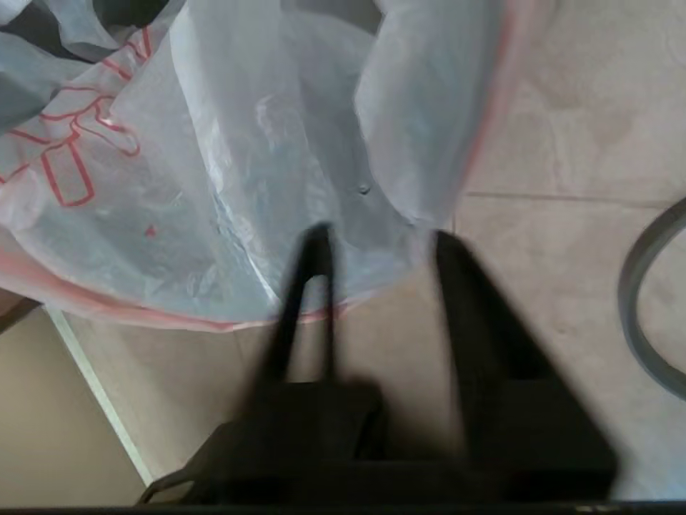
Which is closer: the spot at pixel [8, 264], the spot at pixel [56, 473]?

spot at pixel [8, 264]

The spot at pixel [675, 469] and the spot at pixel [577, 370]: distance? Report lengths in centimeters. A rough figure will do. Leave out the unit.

16

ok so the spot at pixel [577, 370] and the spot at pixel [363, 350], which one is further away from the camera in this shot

spot at pixel [363, 350]

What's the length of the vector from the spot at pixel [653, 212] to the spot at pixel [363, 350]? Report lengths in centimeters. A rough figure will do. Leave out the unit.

34

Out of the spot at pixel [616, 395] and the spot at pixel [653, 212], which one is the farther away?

spot at pixel [616, 395]

